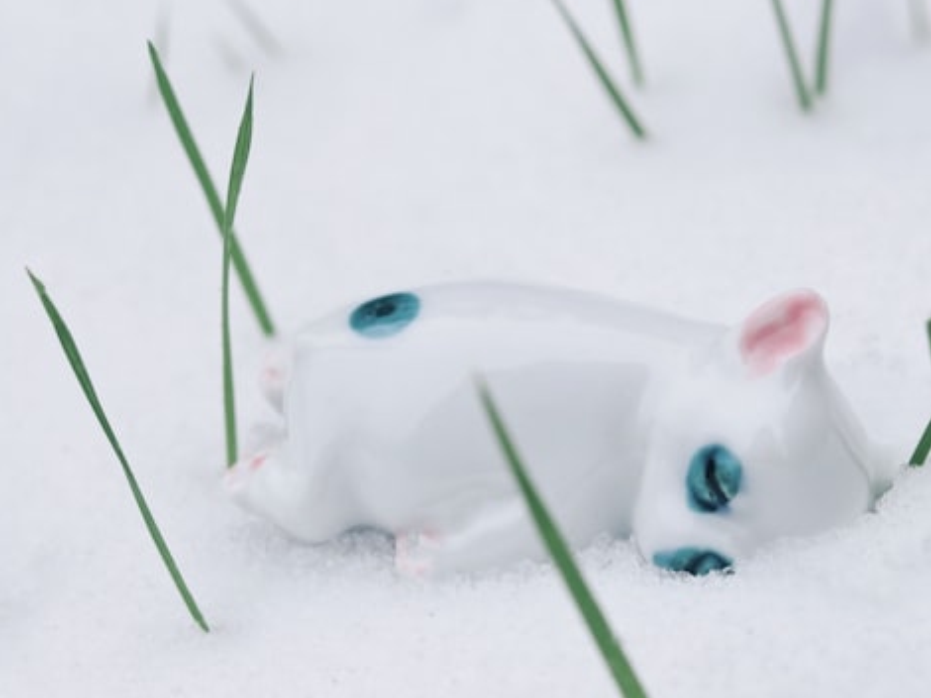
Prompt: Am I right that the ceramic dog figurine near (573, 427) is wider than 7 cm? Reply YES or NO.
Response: NO

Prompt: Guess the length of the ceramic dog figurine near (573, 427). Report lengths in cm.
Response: around 7.3 cm

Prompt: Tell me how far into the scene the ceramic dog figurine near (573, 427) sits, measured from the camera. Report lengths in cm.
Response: Somewhere near 33.2 cm.

